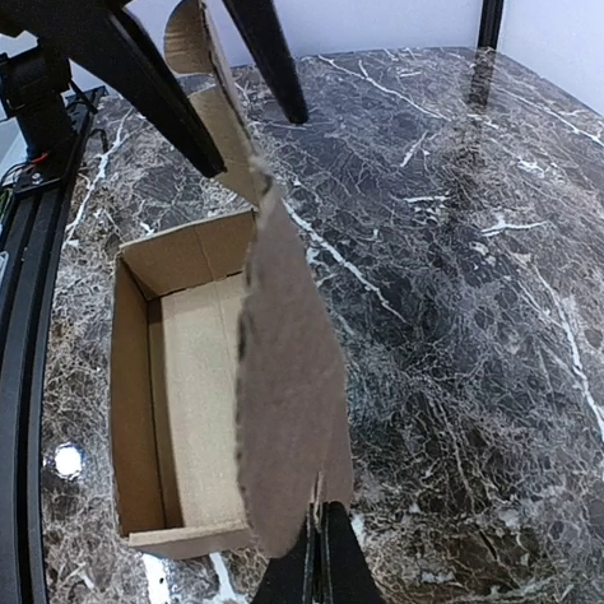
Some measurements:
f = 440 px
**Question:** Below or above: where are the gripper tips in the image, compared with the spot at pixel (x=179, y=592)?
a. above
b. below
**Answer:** a. above

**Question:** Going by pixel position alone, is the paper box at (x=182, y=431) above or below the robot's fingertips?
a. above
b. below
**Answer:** a. above

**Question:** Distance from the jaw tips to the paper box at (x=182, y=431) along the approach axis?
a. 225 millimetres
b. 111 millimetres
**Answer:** b. 111 millimetres

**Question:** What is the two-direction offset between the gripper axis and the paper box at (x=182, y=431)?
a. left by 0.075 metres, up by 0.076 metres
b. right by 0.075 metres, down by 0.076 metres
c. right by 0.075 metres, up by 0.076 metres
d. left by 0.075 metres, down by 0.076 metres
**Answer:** d. left by 0.075 metres, down by 0.076 metres

